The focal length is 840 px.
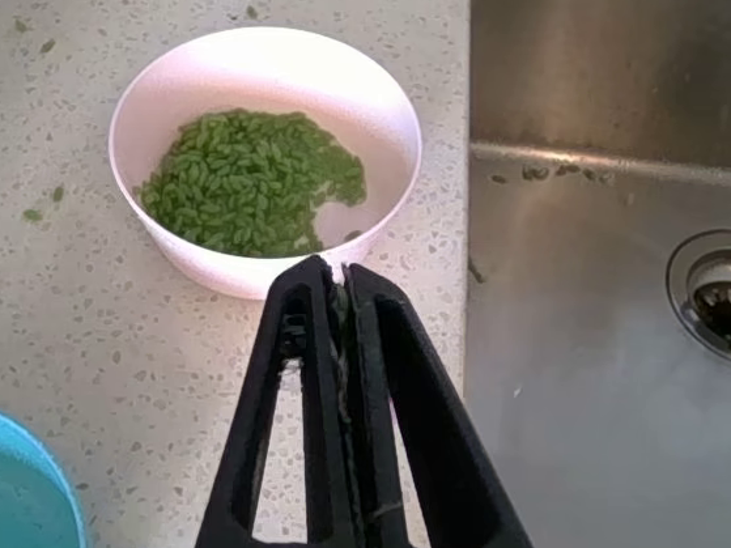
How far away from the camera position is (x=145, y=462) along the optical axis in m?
0.28

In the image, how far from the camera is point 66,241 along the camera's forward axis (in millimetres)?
324

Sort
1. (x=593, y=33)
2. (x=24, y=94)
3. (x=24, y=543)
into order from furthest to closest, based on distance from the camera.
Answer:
(x=593, y=33) → (x=24, y=94) → (x=24, y=543)

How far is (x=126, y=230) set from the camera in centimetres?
32.9

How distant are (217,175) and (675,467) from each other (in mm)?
285

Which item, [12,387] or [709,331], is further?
[709,331]

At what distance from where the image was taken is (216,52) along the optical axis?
330 mm

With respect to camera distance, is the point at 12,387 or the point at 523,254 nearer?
the point at 12,387

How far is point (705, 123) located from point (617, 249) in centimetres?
9.2

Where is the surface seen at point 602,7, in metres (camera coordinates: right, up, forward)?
(0.126, 0.144, 0.487)

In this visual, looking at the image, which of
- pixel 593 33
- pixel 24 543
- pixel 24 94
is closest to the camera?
pixel 24 543

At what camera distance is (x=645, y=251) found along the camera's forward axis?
0.53 metres

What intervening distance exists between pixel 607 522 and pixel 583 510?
12 millimetres

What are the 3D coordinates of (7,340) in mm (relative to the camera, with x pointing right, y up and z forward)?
(-134, -25, 302)

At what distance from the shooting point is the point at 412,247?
0.33 m

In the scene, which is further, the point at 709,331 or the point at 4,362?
the point at 709,331

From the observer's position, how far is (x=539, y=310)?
19.68 inches

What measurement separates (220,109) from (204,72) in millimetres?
17

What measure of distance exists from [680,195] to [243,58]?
0.33 metres

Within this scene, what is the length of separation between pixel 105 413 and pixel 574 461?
0.846 feet

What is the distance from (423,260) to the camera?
33.1 centimetres

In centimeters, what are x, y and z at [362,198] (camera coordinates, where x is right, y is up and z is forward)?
(-0.2, 3.0, 34.2)

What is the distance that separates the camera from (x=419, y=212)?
343 mm
